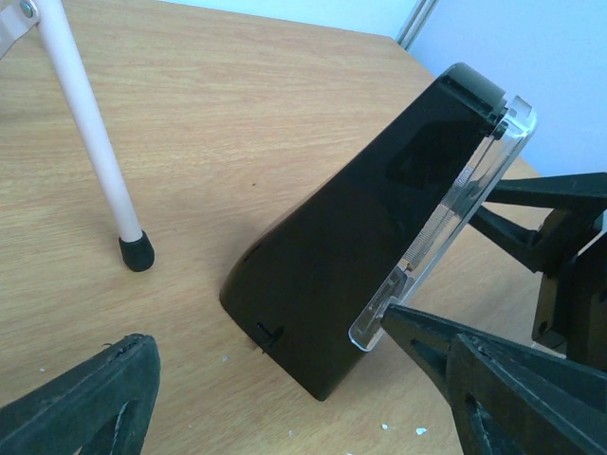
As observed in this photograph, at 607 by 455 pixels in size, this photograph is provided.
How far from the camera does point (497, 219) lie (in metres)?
0.217

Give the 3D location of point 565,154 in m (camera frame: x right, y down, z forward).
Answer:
(0.464, -0.124, 0.642)

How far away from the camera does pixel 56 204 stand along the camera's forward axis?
0.865ft

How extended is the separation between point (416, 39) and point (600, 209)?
2.533 feet

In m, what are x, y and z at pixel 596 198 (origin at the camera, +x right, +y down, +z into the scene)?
(0.142, -0.013, 0.177)

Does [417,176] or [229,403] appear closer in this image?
[417,176]

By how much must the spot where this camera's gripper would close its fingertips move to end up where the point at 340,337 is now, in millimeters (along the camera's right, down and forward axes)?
(22, 31, 116)

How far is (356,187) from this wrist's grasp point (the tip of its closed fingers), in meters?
0.094

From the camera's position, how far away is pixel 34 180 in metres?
0.269

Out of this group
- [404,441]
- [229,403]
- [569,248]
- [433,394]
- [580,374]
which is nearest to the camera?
[580,374]

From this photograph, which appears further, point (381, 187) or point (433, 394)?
point (433, 394)

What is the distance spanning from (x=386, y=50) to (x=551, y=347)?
0.707m

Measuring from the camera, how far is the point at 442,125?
0.473 feet

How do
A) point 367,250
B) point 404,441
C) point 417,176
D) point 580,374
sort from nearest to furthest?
1. point 580,374
2. point 417,176
3. point 367,250
4. point 404,441

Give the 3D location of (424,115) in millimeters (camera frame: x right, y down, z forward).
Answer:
(49, -43, 146)

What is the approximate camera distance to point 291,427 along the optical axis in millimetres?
229

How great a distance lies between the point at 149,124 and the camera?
353 mm

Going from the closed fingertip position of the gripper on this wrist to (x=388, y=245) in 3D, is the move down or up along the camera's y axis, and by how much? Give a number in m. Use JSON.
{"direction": "up", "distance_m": 0.024}

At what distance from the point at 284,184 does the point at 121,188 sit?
17.8cm

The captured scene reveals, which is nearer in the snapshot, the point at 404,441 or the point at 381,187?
the point at 381,187

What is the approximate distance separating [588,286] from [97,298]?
0.278 m

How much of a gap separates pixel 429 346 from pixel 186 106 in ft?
1.131

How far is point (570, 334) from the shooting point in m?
0.176

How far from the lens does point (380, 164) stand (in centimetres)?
16.0

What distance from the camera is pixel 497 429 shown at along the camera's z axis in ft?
0.252

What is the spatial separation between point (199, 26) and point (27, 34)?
21.7cm

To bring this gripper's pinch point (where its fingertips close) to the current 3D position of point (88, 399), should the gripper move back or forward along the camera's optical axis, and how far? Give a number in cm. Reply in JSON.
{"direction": "back", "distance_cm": 2.9}
